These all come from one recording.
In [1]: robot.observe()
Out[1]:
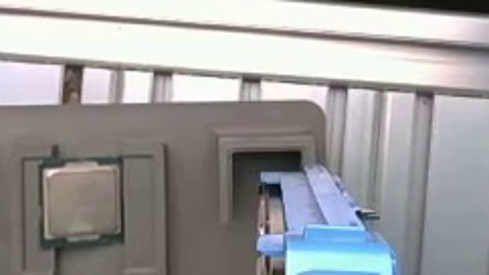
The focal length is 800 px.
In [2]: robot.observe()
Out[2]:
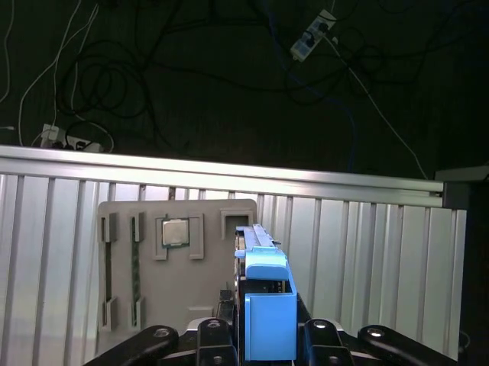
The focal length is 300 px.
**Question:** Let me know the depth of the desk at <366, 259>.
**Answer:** I'd say 42.1 cm.

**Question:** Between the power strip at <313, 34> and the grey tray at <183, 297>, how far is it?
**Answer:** Just about 123.0 cm.

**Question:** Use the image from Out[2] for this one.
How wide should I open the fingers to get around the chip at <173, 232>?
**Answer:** Looks like 3.3 cm.

